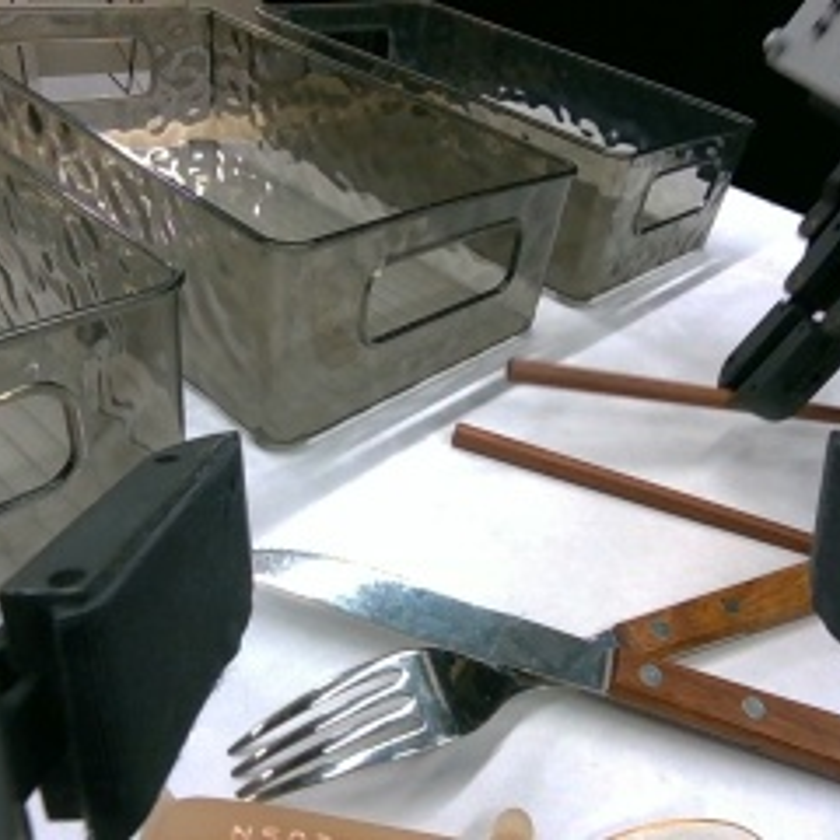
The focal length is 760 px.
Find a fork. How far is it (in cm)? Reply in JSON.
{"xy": [418, 698], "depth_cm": 17.5}
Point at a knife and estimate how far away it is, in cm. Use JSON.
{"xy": [610, 663], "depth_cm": 19.4}
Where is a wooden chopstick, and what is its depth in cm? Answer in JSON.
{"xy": [526, 372], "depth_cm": 30.1}
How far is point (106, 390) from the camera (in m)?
0.183
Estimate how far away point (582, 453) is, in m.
0.285
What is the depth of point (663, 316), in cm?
38.8
